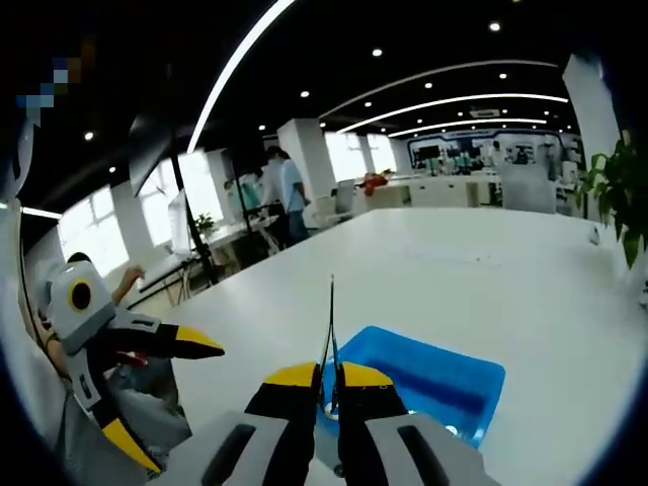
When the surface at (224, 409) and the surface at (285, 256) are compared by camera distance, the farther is the surface at (285, 256).
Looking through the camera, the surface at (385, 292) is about 15.4 inches away.
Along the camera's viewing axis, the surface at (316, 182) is 148.9 inches out.
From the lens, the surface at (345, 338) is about 11.9 inches away.
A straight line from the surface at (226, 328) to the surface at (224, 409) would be 8.2 inches long.
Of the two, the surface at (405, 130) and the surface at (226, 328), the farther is the surface at (405, 130).
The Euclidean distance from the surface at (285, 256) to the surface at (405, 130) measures 227.4 inches.
